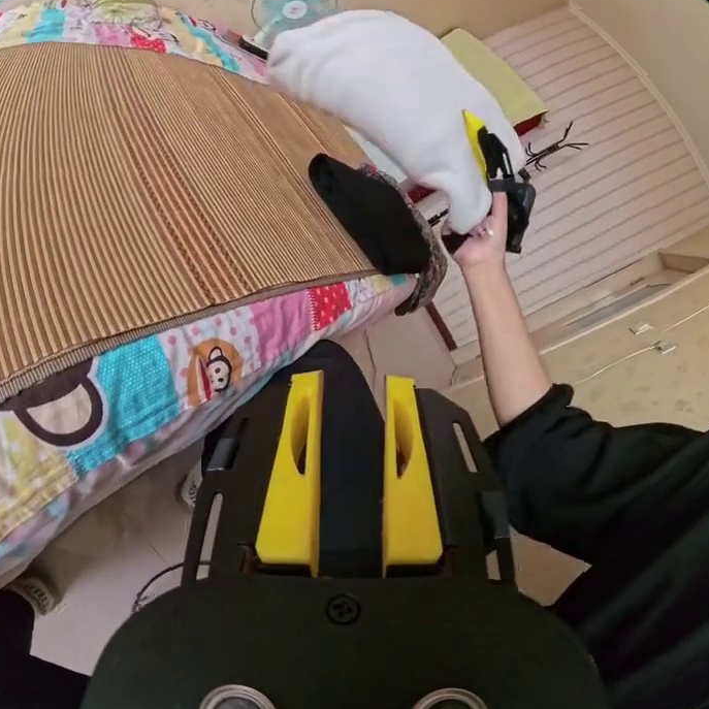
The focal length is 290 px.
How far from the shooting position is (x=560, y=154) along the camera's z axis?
1616mm

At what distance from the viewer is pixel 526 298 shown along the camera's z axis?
2.28 meters

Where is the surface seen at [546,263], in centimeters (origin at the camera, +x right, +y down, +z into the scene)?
(158.7, -78.8, 207.3)

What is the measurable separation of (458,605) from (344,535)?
0.30 meters

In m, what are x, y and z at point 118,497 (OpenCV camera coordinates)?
(-0.506, 0.290, 0.448)

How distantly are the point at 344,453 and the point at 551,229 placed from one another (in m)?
2.52

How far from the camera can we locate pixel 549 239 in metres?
1.98

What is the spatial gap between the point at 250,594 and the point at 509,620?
0.171ft

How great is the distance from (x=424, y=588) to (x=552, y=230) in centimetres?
267.9

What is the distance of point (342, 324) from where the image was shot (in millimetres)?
483

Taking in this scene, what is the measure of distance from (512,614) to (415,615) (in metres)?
0.02

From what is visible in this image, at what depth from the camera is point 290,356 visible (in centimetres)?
36.7

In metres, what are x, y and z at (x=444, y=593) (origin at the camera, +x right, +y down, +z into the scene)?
(0.018, 0.047, 0.043)

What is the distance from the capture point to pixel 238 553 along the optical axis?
0.181 feet

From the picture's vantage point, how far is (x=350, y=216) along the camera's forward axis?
60.2cm

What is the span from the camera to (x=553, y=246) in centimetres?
198.5

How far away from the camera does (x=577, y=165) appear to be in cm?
160.0
